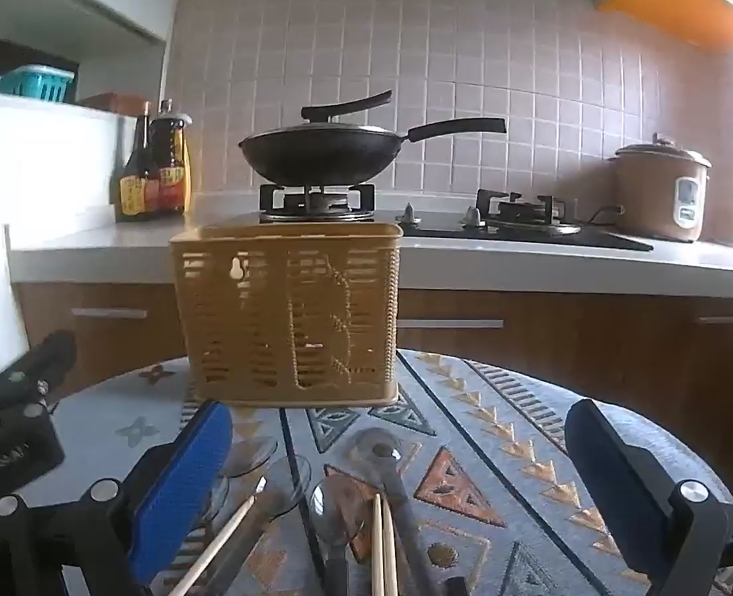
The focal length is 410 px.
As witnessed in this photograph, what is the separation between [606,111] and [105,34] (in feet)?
4.369

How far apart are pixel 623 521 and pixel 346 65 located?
0.993 metres

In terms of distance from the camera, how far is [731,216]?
879mm

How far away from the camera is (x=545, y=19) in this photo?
0.769 m

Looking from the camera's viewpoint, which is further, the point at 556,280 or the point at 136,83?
the point at 136,83

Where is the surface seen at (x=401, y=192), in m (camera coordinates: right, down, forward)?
(0.083, -0.253, 0.953)

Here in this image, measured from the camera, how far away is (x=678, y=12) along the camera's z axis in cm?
60.6

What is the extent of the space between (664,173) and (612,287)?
42.3cm

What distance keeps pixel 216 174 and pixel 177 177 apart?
129 millimetres

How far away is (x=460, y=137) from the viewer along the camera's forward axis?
0.899 m

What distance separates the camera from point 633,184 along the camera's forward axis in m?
0.785

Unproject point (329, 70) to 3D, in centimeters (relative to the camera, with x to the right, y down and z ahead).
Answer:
(-9.9, -53.7, 85.9)

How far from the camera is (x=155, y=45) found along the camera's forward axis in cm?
81.5

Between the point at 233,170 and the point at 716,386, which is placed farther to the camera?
the point at 233,170

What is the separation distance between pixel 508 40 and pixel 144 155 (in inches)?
35.67

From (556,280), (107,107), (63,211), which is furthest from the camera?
(107,107)

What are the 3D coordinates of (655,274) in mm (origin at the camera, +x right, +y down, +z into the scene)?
(437, -35, 505)

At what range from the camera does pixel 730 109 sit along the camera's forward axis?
2.507ft

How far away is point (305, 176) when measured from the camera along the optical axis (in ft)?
1.955

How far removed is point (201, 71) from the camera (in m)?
0.865

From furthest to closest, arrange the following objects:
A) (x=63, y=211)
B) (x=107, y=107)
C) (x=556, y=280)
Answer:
(x=107, y=107) > (x=63, y=211) > (x=556, y=280)

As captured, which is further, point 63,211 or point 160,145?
point 160,145

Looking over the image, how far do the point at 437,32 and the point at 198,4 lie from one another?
63.0cm
